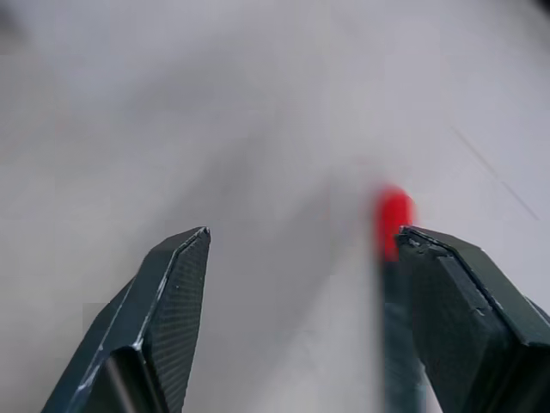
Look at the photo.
Q1. Estimate the camera's range to pixel (181, 378).
A1. 7.2 centimeters

Q2. From this vantage point, how far off is pixel (302, 200)?
A2. 14.8 centimeters

Q3. Quick one: depth of pixel (388, 184)?
A3. 16.8 centimeters

Q4. How much distance separates the camera from pixel (487, 264)?
A4. 6.9 centimeters

Q5. distance pixel (302, 200) and pixel (166, 279)
A5. 8.9 centimeters

Q6. How far is pixel (162, 310) away from pixel (322, 330)?
A6. 8.1 centimeters

